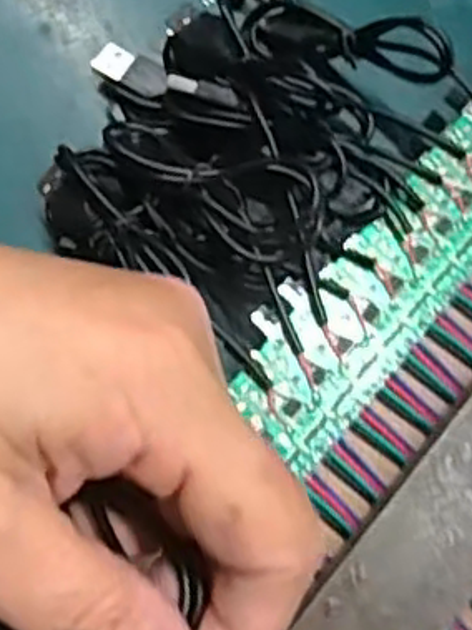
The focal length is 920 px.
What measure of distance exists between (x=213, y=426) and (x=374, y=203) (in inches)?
5.19

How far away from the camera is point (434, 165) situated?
11.52 inches

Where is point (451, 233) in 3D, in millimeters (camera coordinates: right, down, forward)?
(66, -26, 290)

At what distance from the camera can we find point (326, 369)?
280 mm

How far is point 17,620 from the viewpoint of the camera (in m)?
0.18

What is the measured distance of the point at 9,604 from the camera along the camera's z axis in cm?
17.4

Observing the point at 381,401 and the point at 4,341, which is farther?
the point at 381,401

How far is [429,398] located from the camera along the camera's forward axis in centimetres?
28.1

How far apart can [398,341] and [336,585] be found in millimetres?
70

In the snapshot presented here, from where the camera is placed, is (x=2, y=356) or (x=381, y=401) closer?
(x=2, y=356)

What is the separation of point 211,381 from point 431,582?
0.11m

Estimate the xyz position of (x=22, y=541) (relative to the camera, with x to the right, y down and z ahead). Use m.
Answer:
(-0.038, 0.039, 0.173)

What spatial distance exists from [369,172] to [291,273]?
4.0cm

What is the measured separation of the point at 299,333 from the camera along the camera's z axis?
11.05 inches

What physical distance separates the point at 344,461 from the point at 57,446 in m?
0.12

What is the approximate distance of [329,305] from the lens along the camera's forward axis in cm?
28.3

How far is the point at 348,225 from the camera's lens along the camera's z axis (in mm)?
286

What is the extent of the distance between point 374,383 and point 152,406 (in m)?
0.12

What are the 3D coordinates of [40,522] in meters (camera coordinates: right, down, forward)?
(-0.036, 0.037, 0.175)

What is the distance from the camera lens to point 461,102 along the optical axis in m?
0.30

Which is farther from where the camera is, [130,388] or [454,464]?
[454,464]
